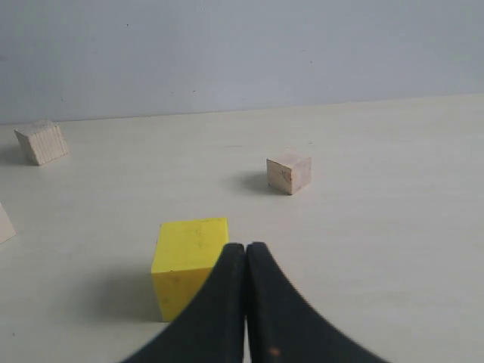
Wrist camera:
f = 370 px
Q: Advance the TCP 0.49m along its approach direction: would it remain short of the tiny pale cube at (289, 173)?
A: no
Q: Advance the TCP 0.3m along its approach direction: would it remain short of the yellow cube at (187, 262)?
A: no
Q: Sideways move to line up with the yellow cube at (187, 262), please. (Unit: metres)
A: About 0.042m to the left, I think.
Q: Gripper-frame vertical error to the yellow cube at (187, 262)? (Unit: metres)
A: The gripper should go 0.099m down.
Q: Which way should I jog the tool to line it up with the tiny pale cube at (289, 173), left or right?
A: Right, that's it.
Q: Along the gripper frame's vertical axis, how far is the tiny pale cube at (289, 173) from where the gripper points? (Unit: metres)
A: Go 0.087m down.
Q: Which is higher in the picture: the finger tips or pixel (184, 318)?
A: In the picture, the finger tips appear higher than pixel (184, 318).
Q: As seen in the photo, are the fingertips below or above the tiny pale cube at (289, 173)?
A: In the photo, the fingertips are below the tiny pale cube at (289, 173).
